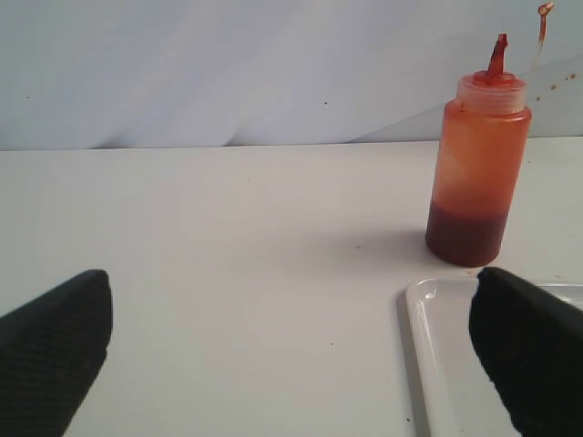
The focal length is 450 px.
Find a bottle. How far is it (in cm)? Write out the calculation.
Position in the image: (475, 168)
Endpoints: (453, 263), (506, 34)
Apparent span = √((506 − 453)² + (263 − 34)²) = 235 px
Actual span ≈ 21.2 cm
Depth = focal length × actual span ÷ apparent span = 450 × 21.2 ÷ 235 = 40.6 cm
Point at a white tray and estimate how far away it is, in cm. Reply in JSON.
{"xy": [428, 320], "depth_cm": 38.5}
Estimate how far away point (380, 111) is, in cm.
70.6
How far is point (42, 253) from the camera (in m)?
0.49
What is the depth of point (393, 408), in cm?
31.5
